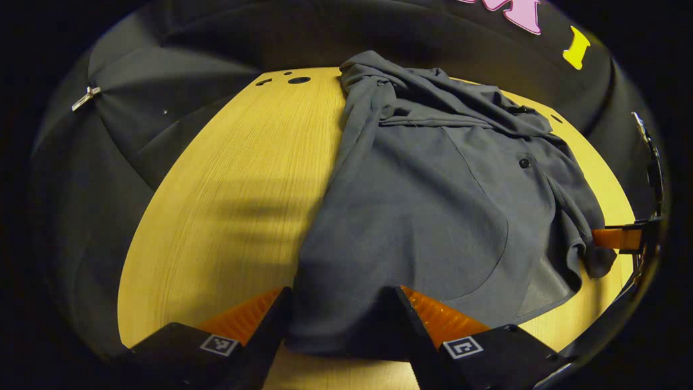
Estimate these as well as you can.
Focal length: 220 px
What distance separates the surface at (212, 340) from the camera? Use mm. Return JSON.
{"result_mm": 57}
Does the surface at (338, 364) sit beyond the 59 mm mark from the camera? Return JSON.
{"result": true}
Quick one: depth of the surface at (359, 55)? Use mm. Return JSON.
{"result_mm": 336}
how much deeper in the frame is the surface at (417, 229) than the surface at (324, 364)
Use mm. Return JSON.
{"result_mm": 66}
Is the surface at (218, 150) more remote from the camera than the surface at (251, 251)? Return JSON.
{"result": true}
how far is the surface at (338, 364) from the surface at (251, 251) in real life
Use mm. Return JSON.
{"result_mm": 123}
If you measured straight from the surface at (324, 364) to the surface at (212, 340) with a ruler, what would you get? Use mm. Return JSON.
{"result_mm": 88}
